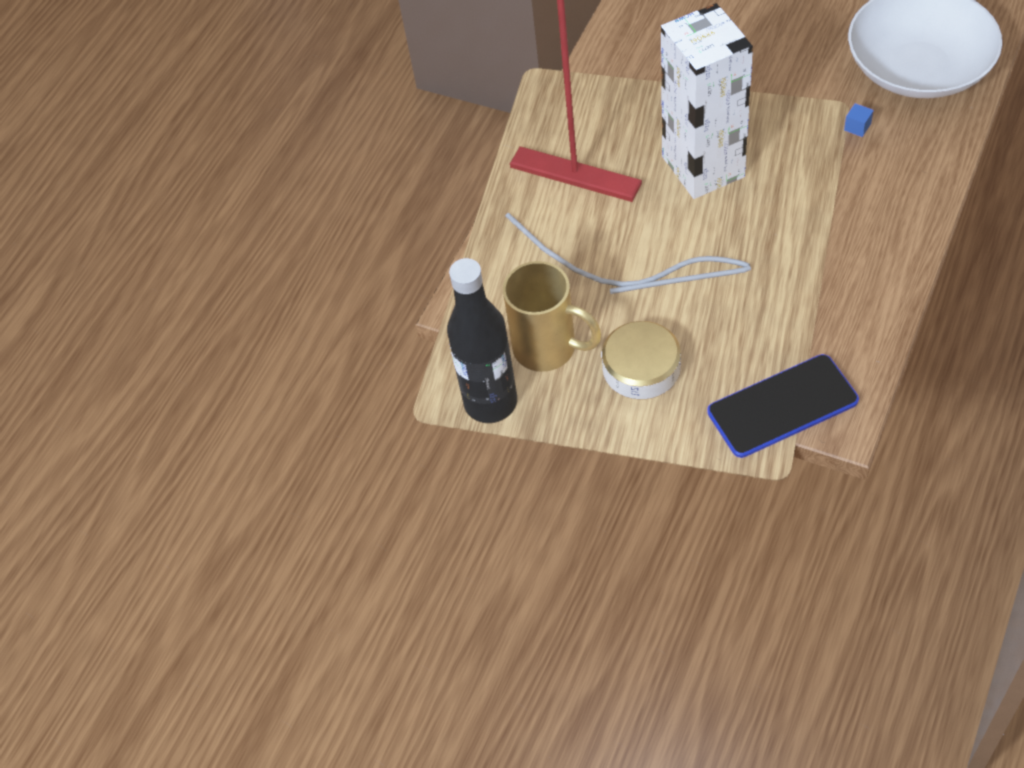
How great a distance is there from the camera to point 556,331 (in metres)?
1.54

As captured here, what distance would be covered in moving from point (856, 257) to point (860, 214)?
0.06 m

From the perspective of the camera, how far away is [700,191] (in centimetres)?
170.4

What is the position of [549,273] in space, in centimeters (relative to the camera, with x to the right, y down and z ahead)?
(4.0, -11.9, 155.4)

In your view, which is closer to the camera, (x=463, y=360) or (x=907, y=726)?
(x=463, y=360)

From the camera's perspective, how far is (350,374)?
2450 millimetres

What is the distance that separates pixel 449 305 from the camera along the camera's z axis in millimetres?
1659

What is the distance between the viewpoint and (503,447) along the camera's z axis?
2.34 metres

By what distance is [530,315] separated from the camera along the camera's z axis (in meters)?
1.51

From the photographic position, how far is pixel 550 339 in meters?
1.55

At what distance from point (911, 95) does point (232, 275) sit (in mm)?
1313

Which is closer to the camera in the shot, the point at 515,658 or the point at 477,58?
the point at 515,658

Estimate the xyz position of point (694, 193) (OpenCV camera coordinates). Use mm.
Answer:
(214, -224, 1702)

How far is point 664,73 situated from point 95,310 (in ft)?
4.38

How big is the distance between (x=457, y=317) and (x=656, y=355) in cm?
24.2

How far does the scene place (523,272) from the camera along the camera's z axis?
1.55 metres

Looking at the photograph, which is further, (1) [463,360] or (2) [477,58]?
(2) [477,58]
